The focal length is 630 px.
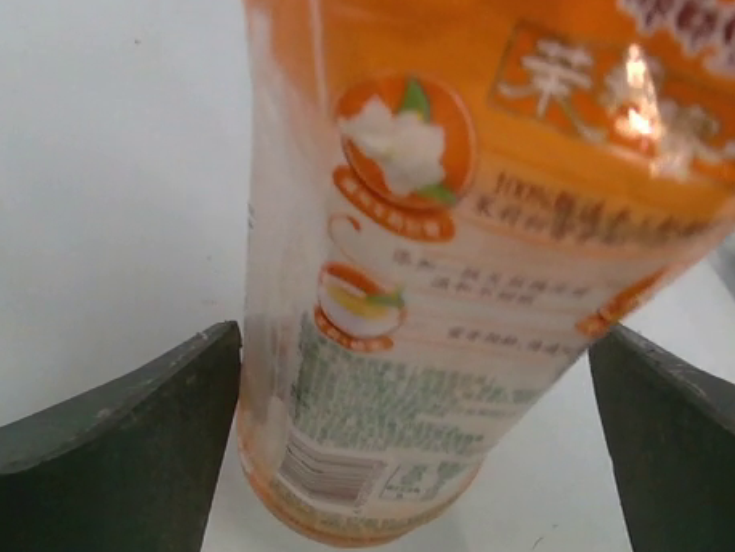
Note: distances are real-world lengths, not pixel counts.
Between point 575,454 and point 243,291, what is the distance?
12.2cm

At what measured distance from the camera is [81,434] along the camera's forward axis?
89 mm

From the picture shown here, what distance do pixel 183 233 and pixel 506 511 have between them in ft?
0.46

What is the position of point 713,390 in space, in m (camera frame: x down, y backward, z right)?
(0.019, -0.098, 0.057)

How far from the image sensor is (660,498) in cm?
10.5

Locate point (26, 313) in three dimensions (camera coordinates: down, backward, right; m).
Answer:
(0.011, -0.195, -0.101)

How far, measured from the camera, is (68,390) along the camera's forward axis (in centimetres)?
18.5

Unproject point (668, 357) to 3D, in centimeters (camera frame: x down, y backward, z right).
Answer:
(1.6, -11.9, 5.9)

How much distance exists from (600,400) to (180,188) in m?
0.16

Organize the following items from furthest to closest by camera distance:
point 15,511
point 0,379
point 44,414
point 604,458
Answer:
point 604,458 → point 0,379 → point 44,414 → point 15,511

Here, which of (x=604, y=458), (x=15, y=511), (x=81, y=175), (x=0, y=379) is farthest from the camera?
(x=81, y=175)

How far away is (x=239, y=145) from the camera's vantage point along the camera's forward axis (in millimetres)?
249

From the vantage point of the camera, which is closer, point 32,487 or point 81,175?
point 32,487

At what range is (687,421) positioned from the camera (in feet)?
0.31

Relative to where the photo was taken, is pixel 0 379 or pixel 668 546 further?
pixel 0 379

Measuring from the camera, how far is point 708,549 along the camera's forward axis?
8.7 cm

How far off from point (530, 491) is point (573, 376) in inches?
1.87

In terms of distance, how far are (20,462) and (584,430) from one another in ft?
0.58

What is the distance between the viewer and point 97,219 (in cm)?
21.8

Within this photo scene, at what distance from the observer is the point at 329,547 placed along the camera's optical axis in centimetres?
17.2

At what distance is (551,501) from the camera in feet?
0.63

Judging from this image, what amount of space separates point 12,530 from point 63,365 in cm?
12.7

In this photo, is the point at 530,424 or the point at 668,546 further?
the point at 530,424
